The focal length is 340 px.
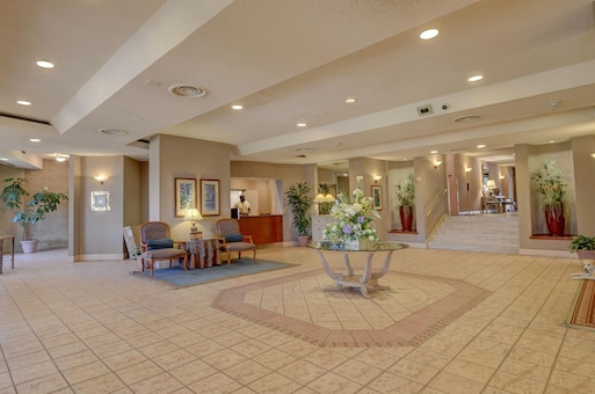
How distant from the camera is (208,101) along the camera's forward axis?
15.2 feet

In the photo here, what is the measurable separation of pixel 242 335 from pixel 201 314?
922 mm

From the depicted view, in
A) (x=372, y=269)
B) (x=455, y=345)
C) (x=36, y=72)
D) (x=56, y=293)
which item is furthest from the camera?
(x=372, y=269)

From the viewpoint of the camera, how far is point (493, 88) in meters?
5.14

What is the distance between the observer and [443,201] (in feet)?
40.1

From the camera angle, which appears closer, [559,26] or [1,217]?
[559,26]

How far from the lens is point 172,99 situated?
446cm

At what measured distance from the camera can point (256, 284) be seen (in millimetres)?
5761

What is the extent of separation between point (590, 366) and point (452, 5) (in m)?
3.04

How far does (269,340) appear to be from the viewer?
3.41 metres

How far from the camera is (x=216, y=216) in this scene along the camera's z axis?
8.31m

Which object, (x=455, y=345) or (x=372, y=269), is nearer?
(x=455, y=345)

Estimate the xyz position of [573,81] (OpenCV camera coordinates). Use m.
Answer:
(3.55, -1.50, 4.53)

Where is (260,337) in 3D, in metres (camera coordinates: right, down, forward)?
(-0.39, 1.42, 3.47)

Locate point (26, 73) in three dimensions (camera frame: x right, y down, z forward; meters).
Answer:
(-3.42, -1.55, 3.94)

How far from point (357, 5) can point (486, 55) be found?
2378mm

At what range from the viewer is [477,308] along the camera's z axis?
4433 mm

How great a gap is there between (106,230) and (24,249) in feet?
12.4

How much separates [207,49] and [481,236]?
9784 mm

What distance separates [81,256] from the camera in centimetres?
879

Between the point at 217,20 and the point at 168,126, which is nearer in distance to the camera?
the point at 217,20

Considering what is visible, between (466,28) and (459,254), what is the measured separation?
697cm

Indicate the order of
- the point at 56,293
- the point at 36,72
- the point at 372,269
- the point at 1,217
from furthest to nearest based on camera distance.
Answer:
1. the point at 1,217
2. the point at 372,269
3. the point at 56,293
4. the point at 36,72
